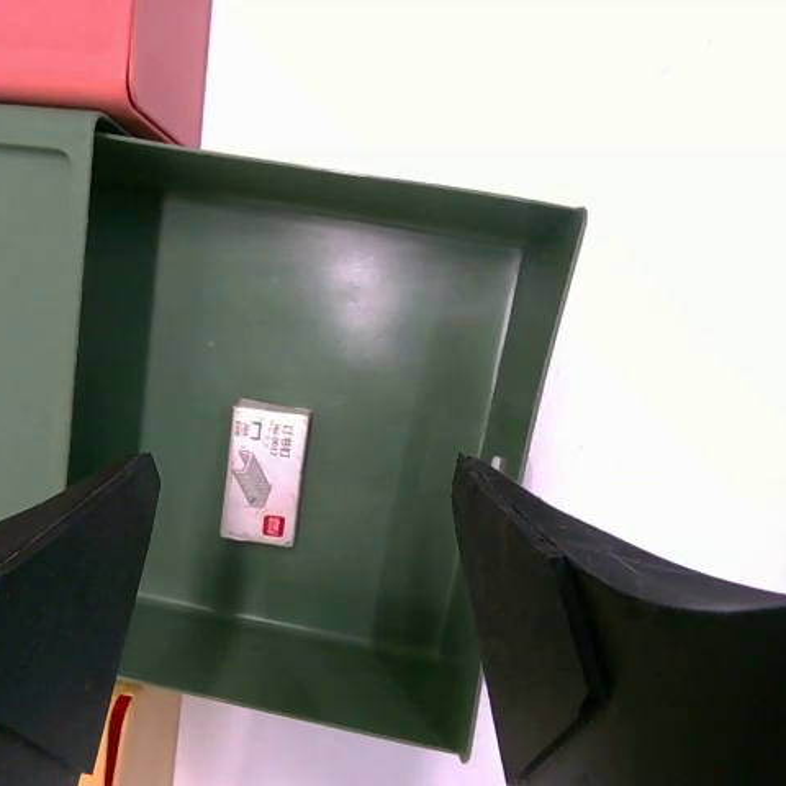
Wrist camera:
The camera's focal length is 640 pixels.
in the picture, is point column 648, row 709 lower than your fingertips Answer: yes
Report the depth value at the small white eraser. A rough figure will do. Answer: 251 mm
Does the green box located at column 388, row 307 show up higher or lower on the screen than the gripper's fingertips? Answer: higher
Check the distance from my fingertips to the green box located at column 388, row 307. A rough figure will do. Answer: 128 mm
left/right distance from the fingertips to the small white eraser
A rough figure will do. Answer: left 16 mm
